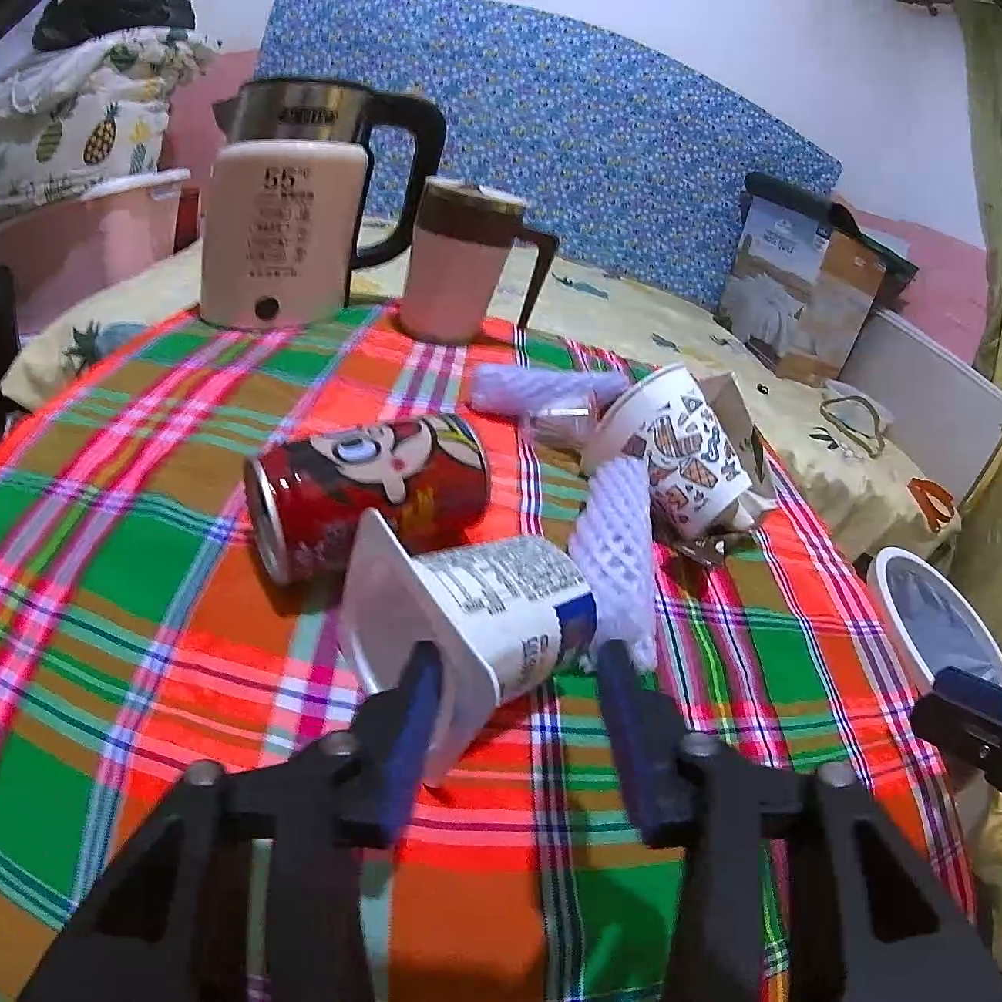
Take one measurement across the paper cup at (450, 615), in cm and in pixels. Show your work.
Actual size ≈ 6.4 cm
Edges: (362, 515), (520, 695)
Size in pixels = √((520 − 362)² + (695 − 515)²) = 240 px
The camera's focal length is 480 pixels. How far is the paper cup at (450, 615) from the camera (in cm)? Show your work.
Distance from the camera = focal length × actual size ÷ size in pixels = 480 × 6.4 ÷ 240 = 12.8 cm
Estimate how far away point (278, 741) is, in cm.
11.8
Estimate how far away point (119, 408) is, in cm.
19.7
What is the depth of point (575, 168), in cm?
108.8
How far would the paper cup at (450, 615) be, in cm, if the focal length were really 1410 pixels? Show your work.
Distance from the camera = focal length × actual size ÷ size in pixels = 1410 × 6.4 ÷ 240 = 37.6 cm
